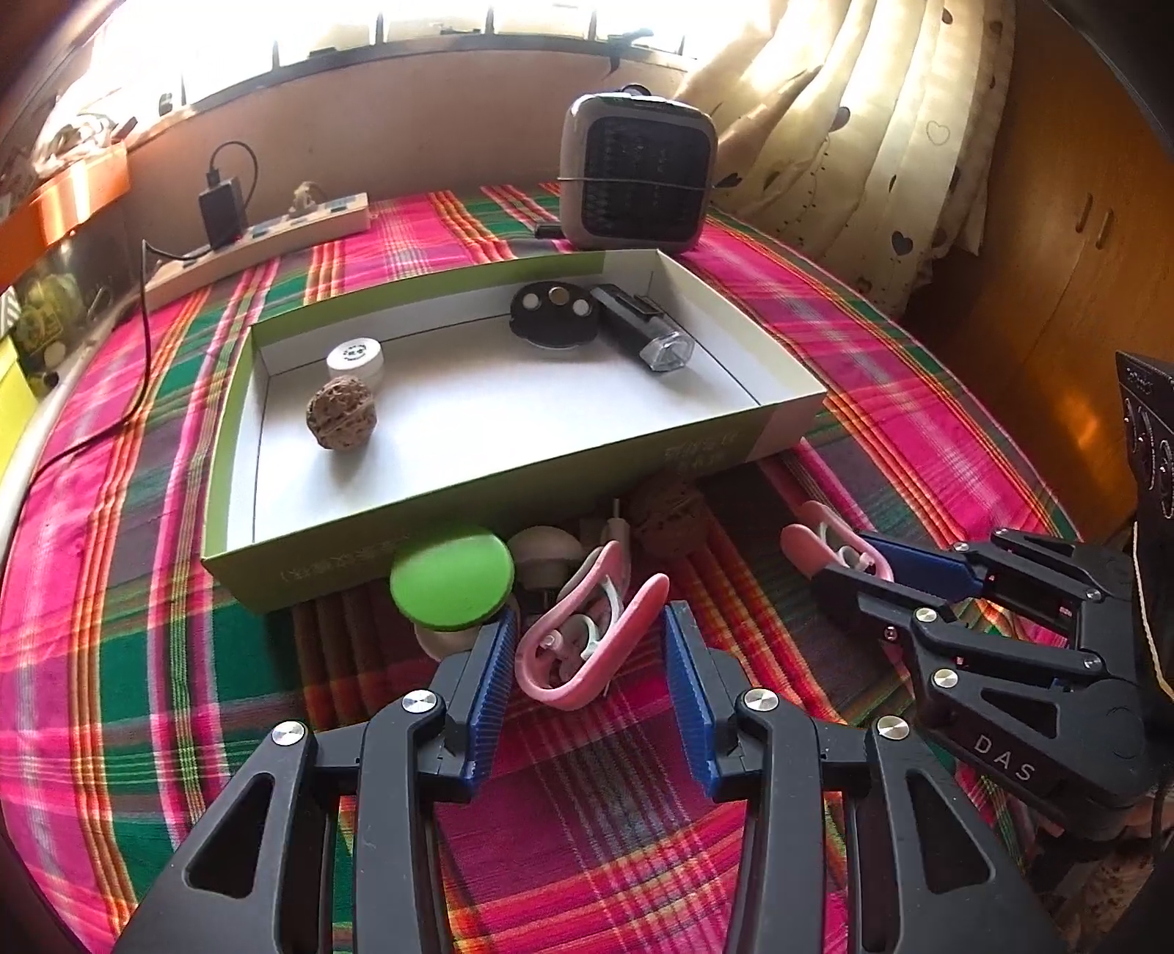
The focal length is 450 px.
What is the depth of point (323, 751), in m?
0.065
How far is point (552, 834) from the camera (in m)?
0.099
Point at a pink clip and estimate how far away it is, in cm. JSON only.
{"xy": [564, 643], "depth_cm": 11.7}
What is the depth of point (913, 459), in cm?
21.3
